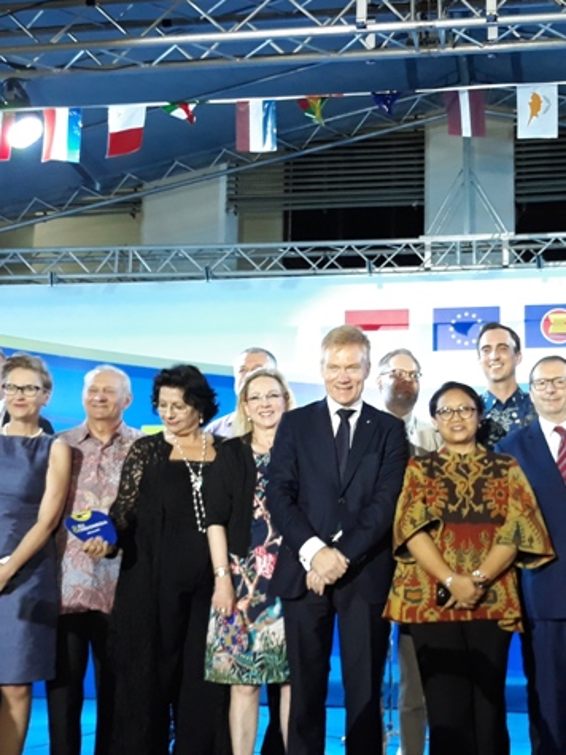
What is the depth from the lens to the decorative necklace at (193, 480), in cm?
380.7
